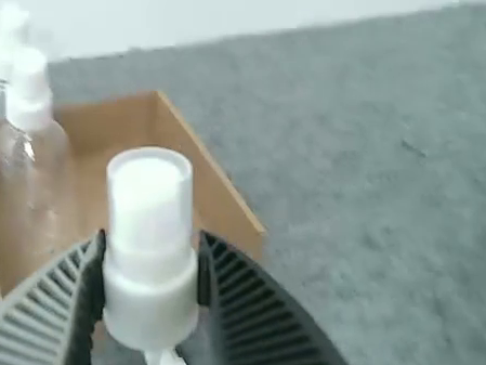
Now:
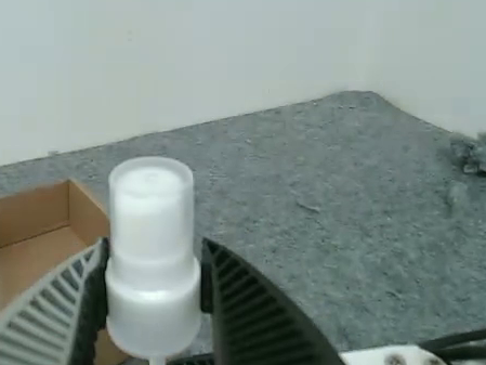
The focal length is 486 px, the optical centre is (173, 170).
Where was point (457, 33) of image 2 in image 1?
out of view
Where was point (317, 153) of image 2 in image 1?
[441, 80]
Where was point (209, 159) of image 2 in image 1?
[311, 75]
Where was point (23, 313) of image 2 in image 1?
on the gripper
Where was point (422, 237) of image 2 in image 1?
out of view
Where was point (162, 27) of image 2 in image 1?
out of view
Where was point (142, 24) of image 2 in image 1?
out of view
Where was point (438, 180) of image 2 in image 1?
out of view
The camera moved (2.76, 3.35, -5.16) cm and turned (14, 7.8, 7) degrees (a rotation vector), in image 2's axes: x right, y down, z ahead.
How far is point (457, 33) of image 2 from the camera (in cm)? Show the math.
Same point in image 1: out of view, so can't triangulate
Estimated depth: about 77.6 cm
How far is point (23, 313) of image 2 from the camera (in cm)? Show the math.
Same point in image 1: it moves with the camera, so can't triangulate
Estimated depth: about 9.8 cm
